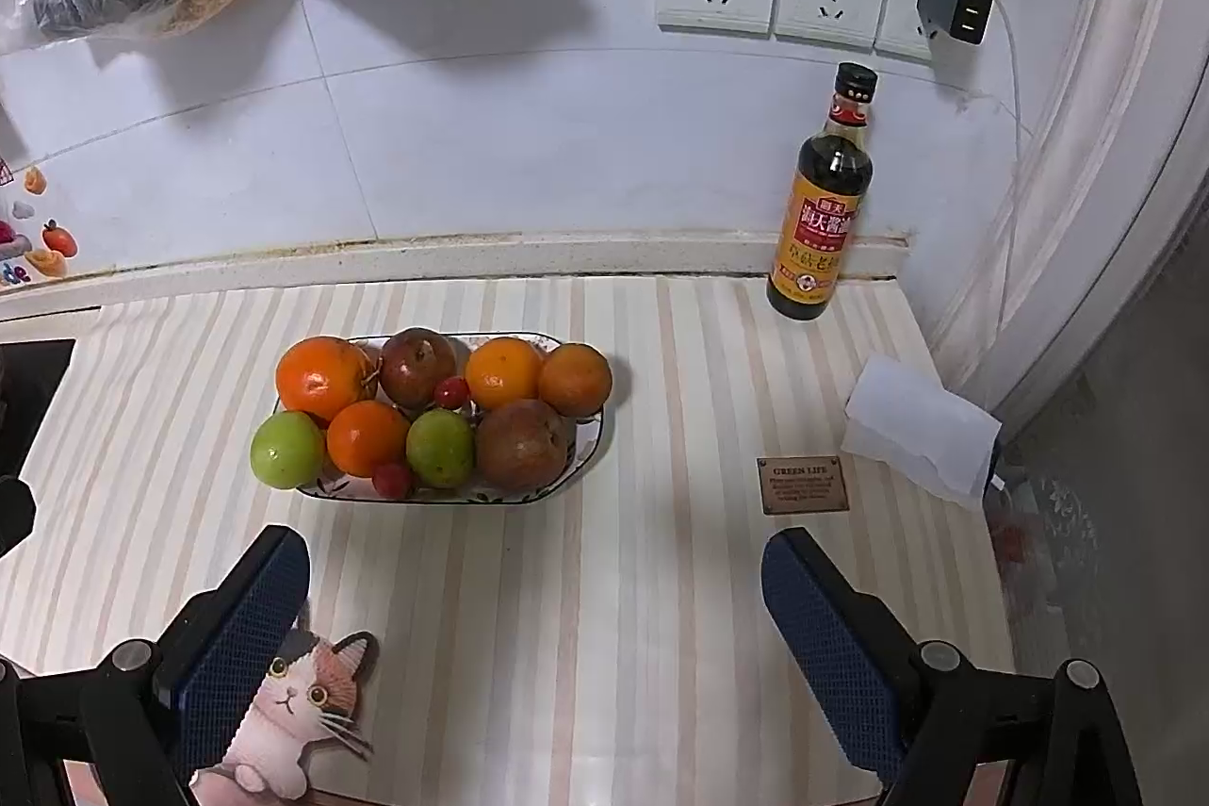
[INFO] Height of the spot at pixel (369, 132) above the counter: 6.6 inches.
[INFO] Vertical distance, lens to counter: 15.8 inches.
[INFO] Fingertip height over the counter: 10.8 inches.
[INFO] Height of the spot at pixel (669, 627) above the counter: 0.0 inches.
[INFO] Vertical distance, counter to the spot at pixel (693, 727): 0.0 inches.
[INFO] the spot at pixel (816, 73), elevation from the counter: 8.6 inches.
